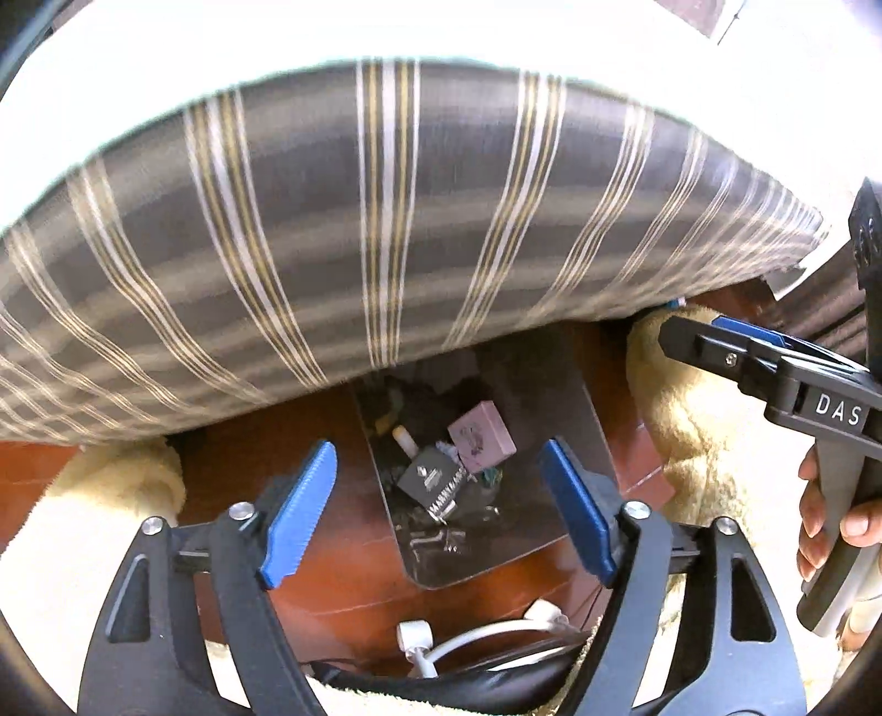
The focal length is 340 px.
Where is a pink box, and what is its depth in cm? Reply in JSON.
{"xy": [483, 438], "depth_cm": 41.0}
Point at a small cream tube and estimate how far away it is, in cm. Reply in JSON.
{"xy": [404, 441], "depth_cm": 41.9}
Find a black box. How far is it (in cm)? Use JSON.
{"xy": [433, 477], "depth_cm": 40.0}
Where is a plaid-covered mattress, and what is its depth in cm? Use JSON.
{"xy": [386, 248], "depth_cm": 9.6}
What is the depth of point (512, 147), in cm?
7.8
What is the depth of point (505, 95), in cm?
6.4
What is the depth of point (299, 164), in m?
0.065
